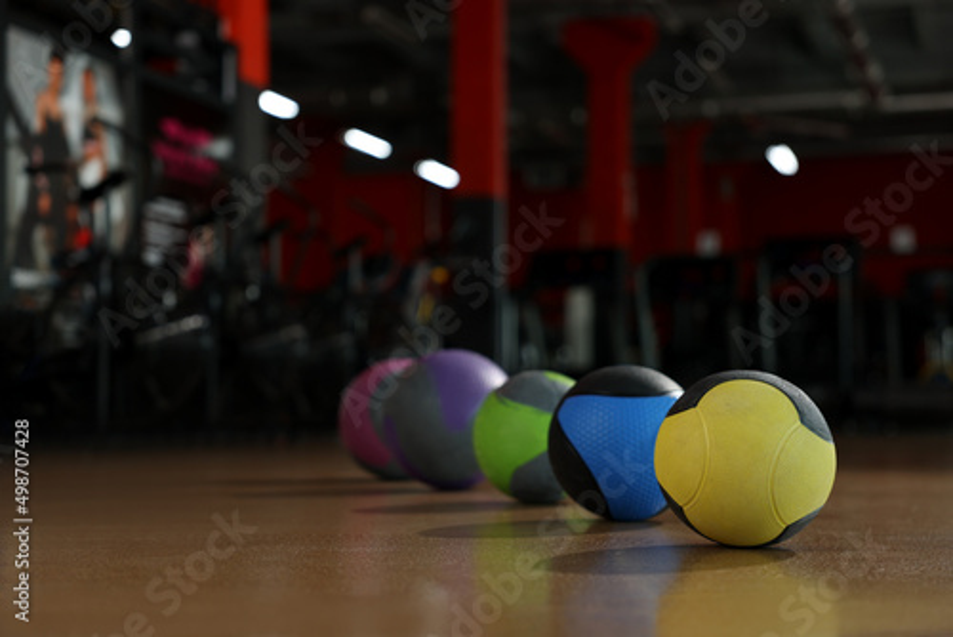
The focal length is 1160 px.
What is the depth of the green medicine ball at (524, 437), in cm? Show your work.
Opposite edges: (527, 370), (527, 504)
True size: about 37.0 cm
Size in the image = 504 - 370 = 134 px
Depth = focal length * true size / size in the image = 1160 * 37.0 / 134 = 320.3 cm
